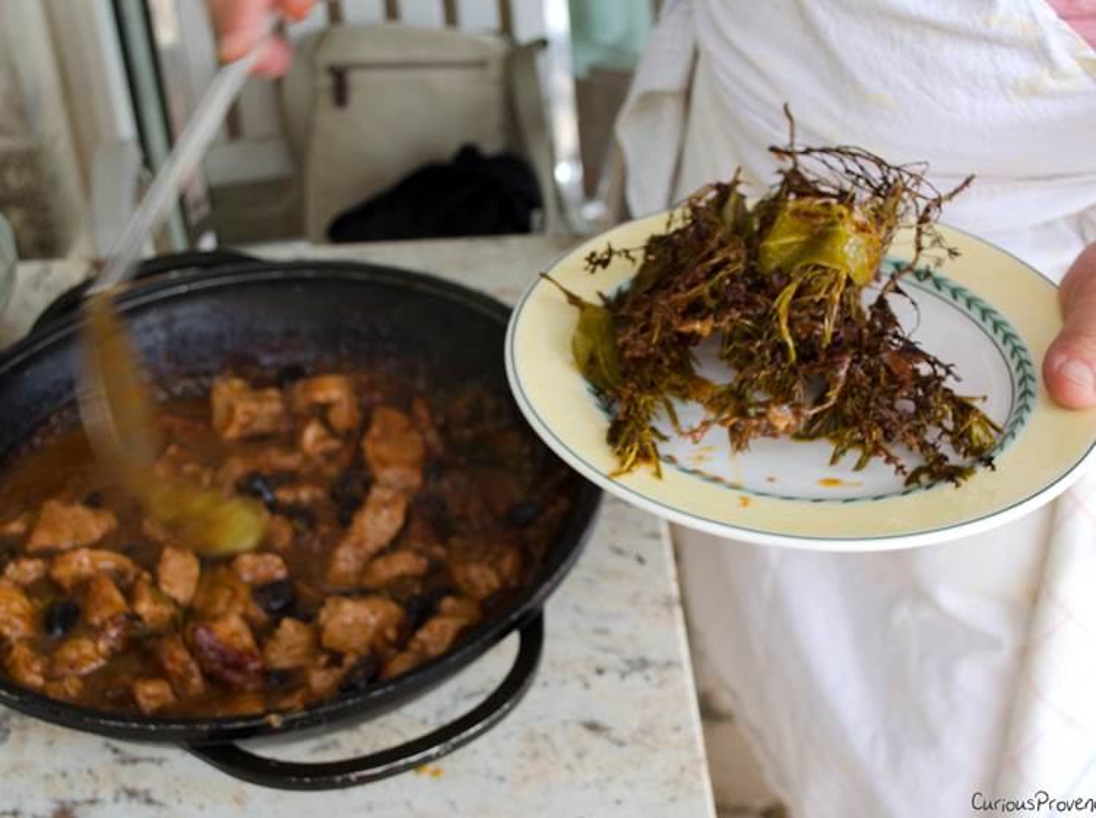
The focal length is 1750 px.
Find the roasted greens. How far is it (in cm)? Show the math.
Pixel: (786, 322)
Edge pixels: (570, 301), (950, 368)
Size in pixels = √((950 − 570)² + (368 − 301)²) = 386 px
Physical size ≈ 17.2 cm
Depth = focal length × physical size / size in pixels = 1750 × 17.2 / 386 = 78.0 cm
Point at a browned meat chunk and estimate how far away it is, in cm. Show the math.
Pixel: (367, 535)
Edge pixels: (332, 585), (398, 491)
Size in pixels = √((398 − 332)² + (585 − 491)²) = 115 px
Physical size ≈ 5.8 cm
Depth = focal length × physical size / size in pixels = 1750 × 5.8 / 115 = 88.3 cm
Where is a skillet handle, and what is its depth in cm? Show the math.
Pixel: (393, 754)
Edge pixels: (230, 774), (531, 681)
Size in pixels = √((531 − 230)² + (774 − 681)²) = 315 px
Physical size ≈ 13.5 cm
Depth = focal length × physical size / size in pixels = 1750 × 13.5 / 315 = 75.0 cm
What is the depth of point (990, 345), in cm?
80.4
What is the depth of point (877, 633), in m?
0.898
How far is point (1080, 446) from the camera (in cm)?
73.2
